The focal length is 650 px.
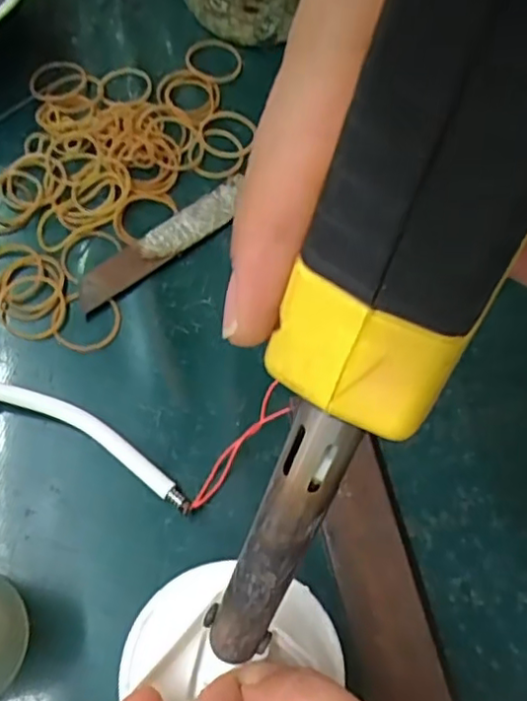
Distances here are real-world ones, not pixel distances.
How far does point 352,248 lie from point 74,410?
219mm

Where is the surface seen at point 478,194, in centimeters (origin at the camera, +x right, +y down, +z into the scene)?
(2.5, -1.8, 7.7)

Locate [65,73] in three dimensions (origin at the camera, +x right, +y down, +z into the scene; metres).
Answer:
(-0.108, -0.151, 0.373)

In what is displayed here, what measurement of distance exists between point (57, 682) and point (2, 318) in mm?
161

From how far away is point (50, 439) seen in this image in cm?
28.0

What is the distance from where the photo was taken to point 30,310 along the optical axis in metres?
0.309

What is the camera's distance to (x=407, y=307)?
8.6 cm

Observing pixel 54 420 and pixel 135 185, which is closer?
pixel 54 420

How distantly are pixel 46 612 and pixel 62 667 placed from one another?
0.073ft

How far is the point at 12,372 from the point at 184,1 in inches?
9.69

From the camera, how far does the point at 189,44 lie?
1.281ft

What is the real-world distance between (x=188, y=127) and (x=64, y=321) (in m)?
0.127

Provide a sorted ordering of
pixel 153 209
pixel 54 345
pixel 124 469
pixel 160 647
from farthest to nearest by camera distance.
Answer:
pixel 153 209 → pixel 54 345 → pixel 124 469 → pixel 160 647

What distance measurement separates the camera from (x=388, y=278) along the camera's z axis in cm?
8.6

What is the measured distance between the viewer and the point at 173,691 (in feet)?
0.592

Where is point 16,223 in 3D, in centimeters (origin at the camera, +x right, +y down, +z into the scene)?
(-12.2, -6.2, 33.1)

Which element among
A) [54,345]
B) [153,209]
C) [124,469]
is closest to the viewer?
[124,469]

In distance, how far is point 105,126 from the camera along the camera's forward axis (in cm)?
34.6

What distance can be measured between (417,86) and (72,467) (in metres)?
0.238

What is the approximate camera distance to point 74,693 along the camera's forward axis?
24.4cm

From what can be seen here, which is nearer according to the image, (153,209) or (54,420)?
(54,420)

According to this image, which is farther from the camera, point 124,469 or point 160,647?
point 124,469

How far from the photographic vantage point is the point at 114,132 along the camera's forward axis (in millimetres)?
346
